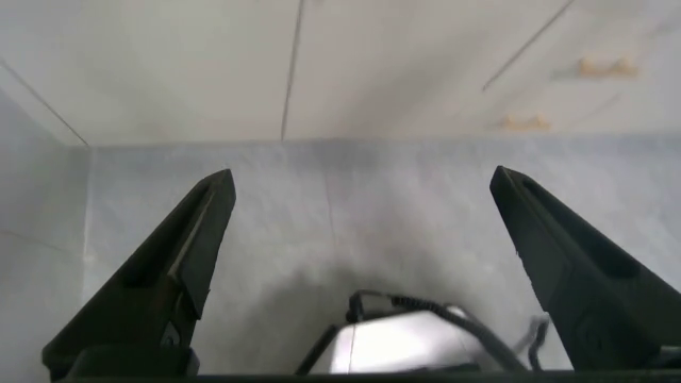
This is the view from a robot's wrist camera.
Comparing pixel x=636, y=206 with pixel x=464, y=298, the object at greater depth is pixel x=636, y=206.
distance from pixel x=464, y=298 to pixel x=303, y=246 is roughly 45 cm
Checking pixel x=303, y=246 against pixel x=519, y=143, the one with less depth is pixel x=303, y=246.
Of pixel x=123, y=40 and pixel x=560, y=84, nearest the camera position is pixel x=123, y=40.
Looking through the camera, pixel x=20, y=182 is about 58 cm away.
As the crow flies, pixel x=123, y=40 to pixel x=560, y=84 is 87 cm.
